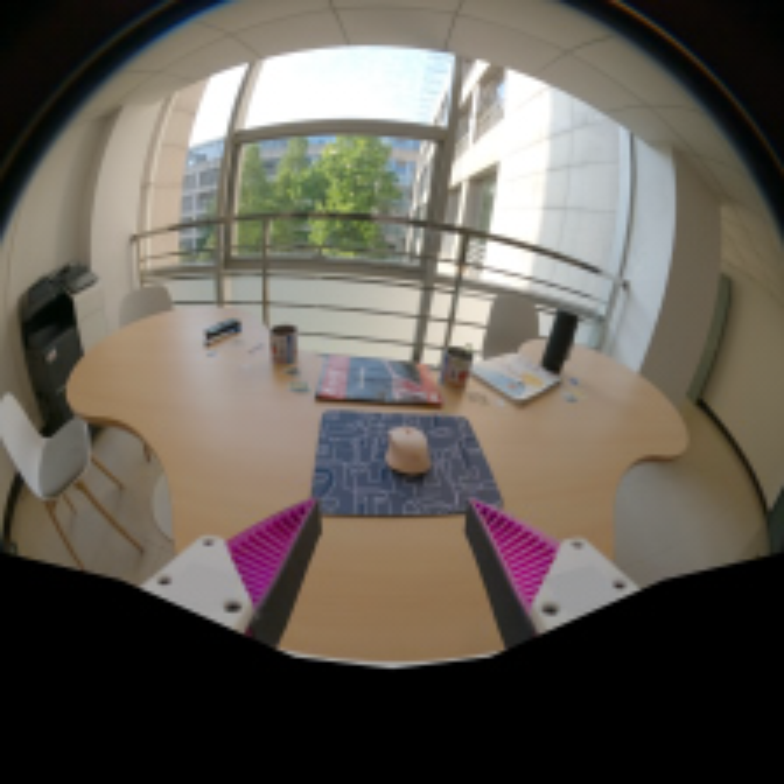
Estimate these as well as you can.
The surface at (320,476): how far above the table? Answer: 0.0 inches
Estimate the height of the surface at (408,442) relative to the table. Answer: 1.8 inches
